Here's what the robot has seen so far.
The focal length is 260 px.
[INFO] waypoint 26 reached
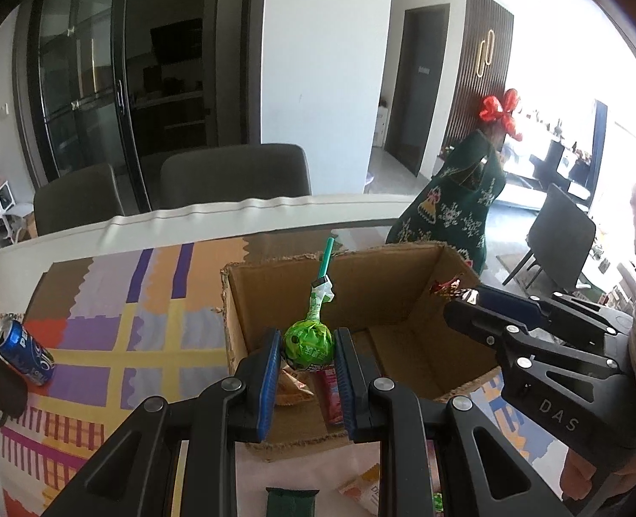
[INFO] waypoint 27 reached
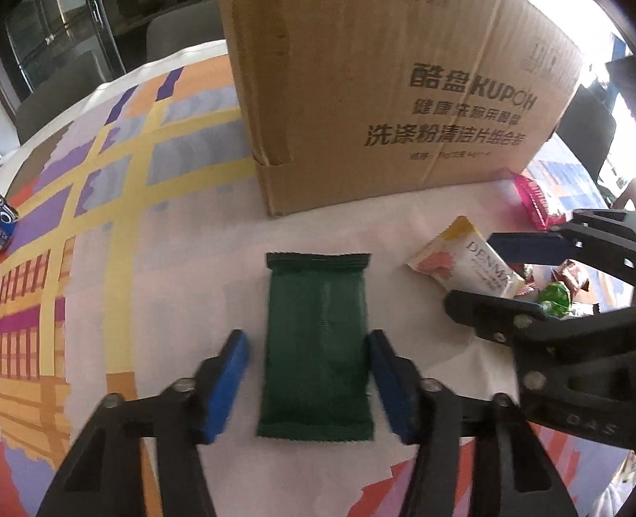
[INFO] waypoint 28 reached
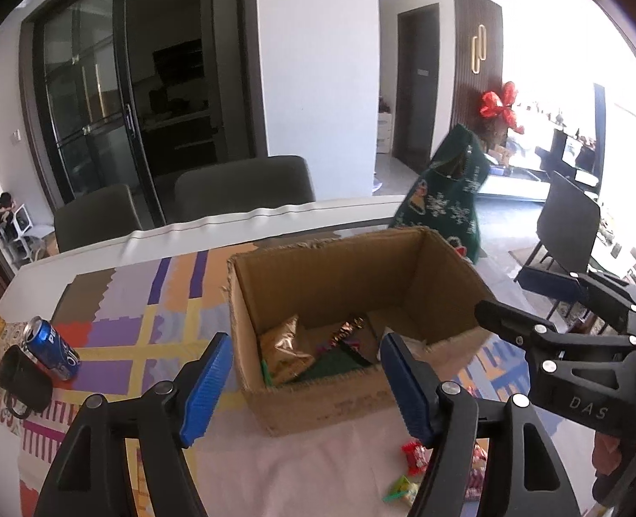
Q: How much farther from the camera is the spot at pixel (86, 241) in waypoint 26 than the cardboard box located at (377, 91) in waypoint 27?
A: 34.4 cm
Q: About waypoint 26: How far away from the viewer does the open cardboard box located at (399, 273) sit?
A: 26.9 cm
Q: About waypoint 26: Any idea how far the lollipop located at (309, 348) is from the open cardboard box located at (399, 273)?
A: 18.9 cm
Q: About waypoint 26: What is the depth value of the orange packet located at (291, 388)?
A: 23.8 cm
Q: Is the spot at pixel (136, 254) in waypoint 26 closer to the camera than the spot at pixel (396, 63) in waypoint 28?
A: yes
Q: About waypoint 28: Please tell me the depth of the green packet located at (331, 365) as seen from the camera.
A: 28.7 cm
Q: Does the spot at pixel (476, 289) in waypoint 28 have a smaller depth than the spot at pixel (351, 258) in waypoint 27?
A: no
